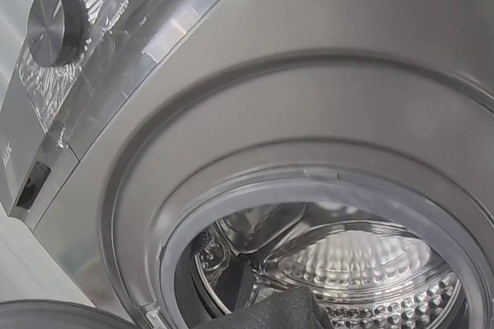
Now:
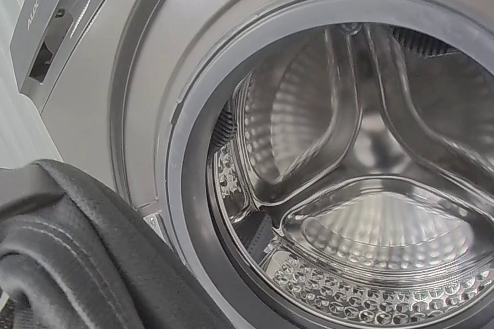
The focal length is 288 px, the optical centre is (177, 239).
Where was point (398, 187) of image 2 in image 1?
[358, 226]
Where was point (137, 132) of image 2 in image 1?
[129, 257]
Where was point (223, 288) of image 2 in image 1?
out of view
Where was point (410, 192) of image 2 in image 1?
[369, 229]
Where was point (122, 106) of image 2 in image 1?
[112, 238]
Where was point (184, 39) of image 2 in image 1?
[157, 197]
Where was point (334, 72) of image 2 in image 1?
hidden
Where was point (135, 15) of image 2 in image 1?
[110, 178]
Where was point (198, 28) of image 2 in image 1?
[168, 190]
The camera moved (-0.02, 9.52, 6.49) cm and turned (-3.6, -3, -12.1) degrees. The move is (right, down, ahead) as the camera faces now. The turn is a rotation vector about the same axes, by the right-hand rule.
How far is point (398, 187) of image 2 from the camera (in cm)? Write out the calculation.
In image 1: (358, 226)
Lens distortion: too large to triangulate
Depth ≈ 37.7 cm
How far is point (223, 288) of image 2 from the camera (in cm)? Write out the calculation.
In image 1: out of view, so can't triangulate
Depth ≈ 31.7 cm
